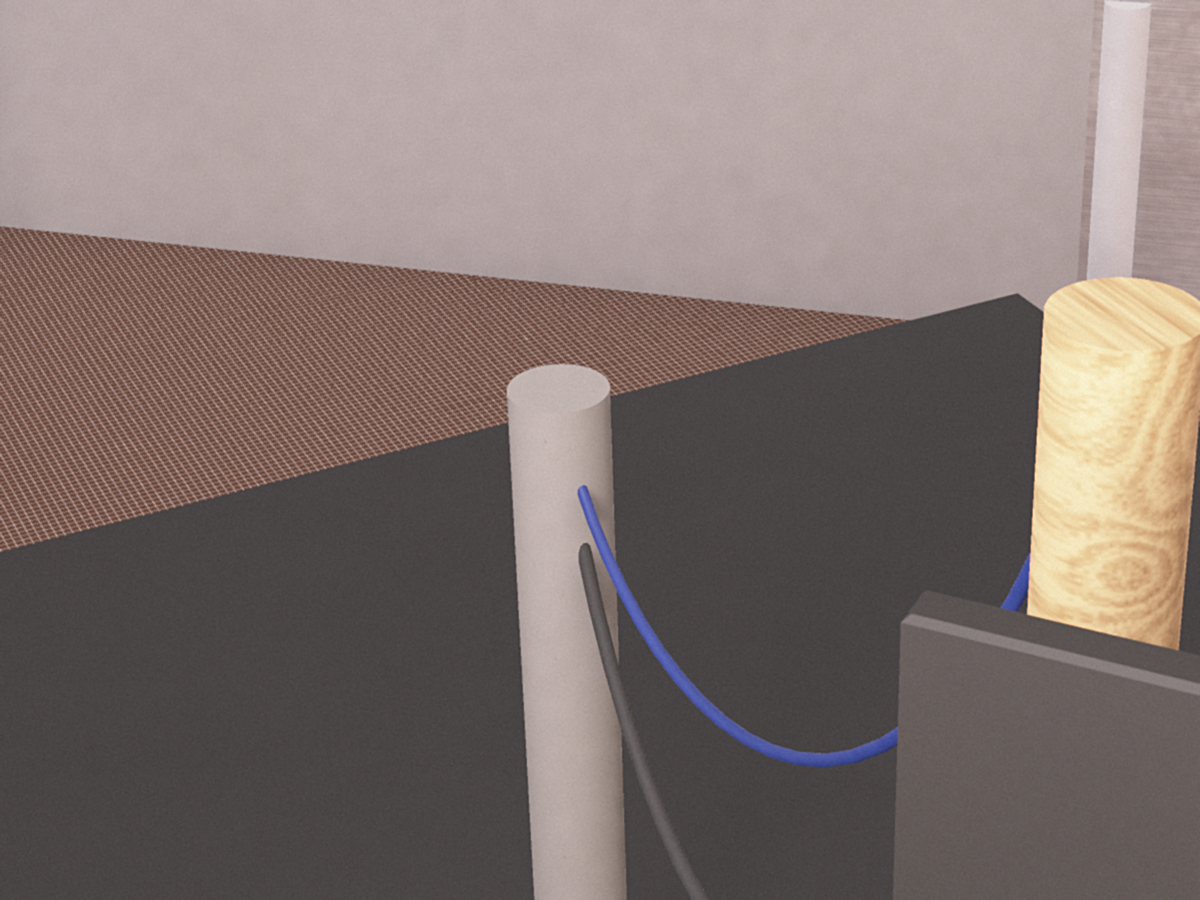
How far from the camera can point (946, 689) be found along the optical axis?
1.161 feet

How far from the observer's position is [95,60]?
3223mm

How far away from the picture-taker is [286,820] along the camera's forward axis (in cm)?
103.4

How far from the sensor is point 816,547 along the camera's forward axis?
1.191m

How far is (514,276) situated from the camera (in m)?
3.205

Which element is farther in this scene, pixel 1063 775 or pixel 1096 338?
pixel 1096 338

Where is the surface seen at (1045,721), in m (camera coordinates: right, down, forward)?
(0.057, 0.034, 0.349)

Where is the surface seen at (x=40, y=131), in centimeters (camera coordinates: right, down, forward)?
(-67.0, -38.2, 329.3)

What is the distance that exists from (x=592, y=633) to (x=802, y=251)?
2.362 meters

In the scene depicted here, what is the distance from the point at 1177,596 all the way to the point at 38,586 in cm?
78.2

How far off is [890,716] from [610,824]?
1.044 feet

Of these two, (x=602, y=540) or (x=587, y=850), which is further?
(x=587, y=850)

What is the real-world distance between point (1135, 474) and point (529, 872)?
0.574 metres

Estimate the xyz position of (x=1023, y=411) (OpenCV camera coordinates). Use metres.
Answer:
(0.199, -0.018, 1.289)

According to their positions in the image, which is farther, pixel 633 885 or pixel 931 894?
pixel 633 885

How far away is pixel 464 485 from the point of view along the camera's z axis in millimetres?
1246

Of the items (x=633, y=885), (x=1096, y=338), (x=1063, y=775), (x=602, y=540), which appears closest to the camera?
(x=1063, y=775)

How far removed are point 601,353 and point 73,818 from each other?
202.5 cm

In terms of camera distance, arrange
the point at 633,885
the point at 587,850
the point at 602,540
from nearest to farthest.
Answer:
the point at 602,540
the point at 587,850
the point at 633,885

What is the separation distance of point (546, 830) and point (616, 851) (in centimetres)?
2.2

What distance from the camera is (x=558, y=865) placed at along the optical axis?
786 mm

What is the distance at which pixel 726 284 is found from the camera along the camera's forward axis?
123.23 inches

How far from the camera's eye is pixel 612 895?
2.607ft
